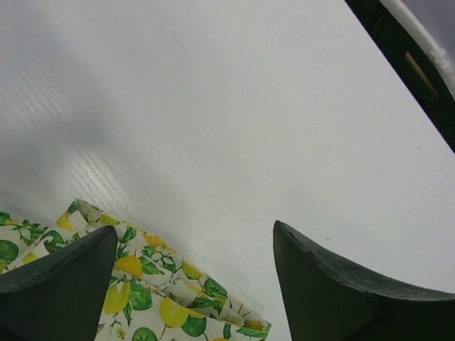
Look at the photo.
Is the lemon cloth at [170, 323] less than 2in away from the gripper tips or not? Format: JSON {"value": false}
